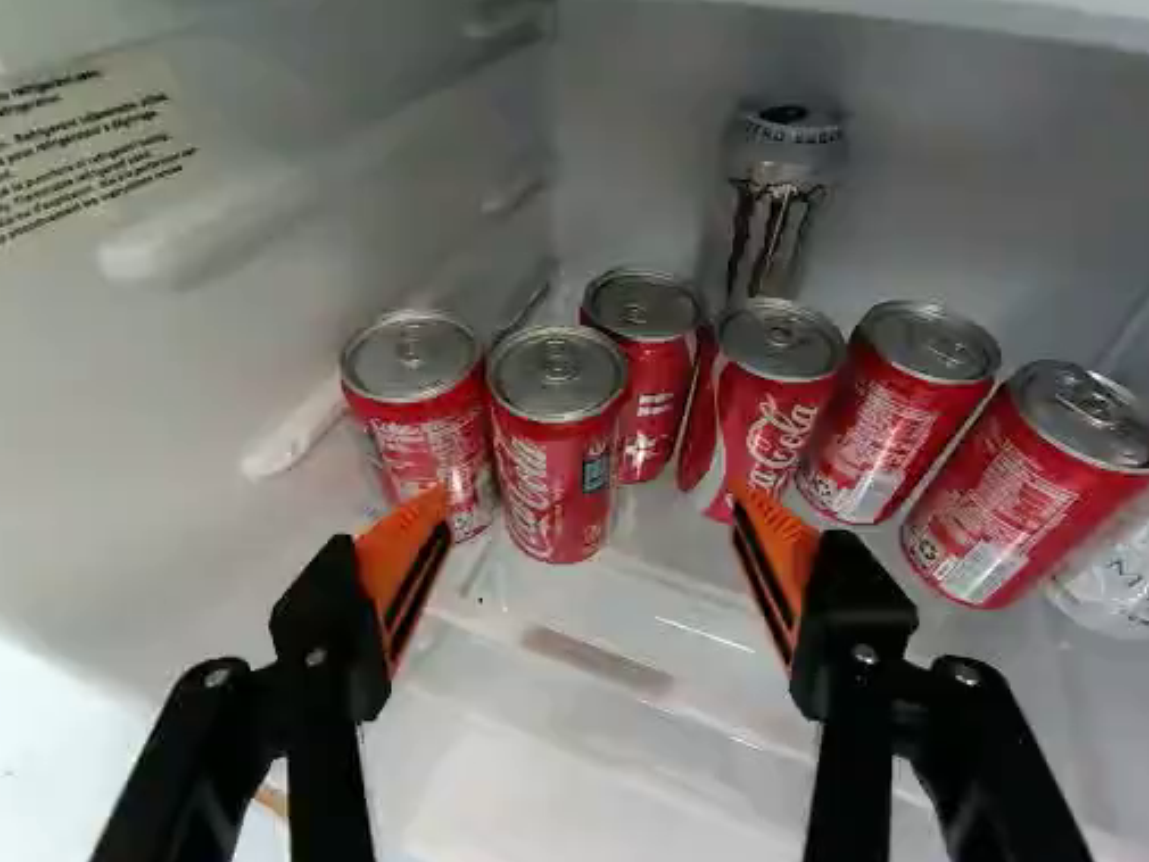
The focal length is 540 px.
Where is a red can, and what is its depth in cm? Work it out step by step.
Location: (556, 462)
Edges: (492, 444), (615, 444)
Span in pixels = 615 - 492 = 123 px
True span ~ 4.6 cm
Depth = focal length * true span / span in pixels = 540 * 4.6 / 123 = 20.2 cm
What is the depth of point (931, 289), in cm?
34.1
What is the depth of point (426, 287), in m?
0.268
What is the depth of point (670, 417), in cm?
25.3
